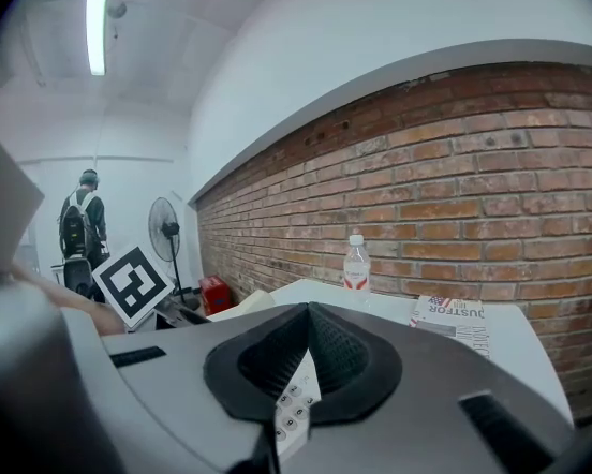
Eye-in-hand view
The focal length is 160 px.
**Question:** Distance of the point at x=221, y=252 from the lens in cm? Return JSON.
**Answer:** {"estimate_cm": 160.0}

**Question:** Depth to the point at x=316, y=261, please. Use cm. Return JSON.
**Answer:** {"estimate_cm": 70.3}

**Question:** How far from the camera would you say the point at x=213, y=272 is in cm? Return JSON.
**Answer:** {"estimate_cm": 192.9}

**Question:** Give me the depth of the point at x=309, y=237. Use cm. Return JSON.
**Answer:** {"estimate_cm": 71.9}

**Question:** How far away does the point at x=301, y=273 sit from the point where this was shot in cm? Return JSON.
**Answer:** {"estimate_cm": 78.1}

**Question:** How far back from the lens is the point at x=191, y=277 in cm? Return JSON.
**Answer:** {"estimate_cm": 237.7}

